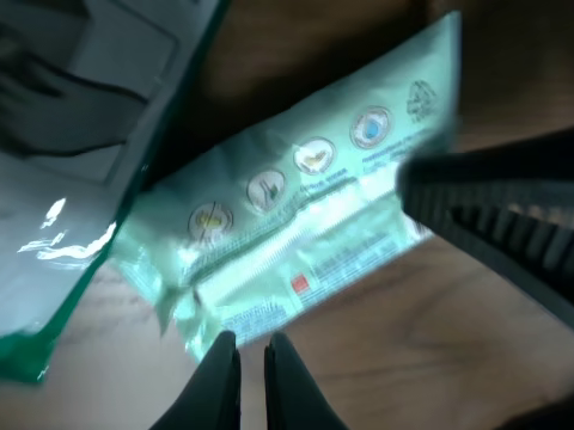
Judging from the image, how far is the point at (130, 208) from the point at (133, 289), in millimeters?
48 millimeters
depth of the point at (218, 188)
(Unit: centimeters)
10.6 centimeters
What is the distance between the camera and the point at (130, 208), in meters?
0.101 meters
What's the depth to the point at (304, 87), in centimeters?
12.7 centimeters
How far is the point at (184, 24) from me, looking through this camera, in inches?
3.5 inches
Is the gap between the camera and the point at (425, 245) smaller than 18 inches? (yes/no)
yes
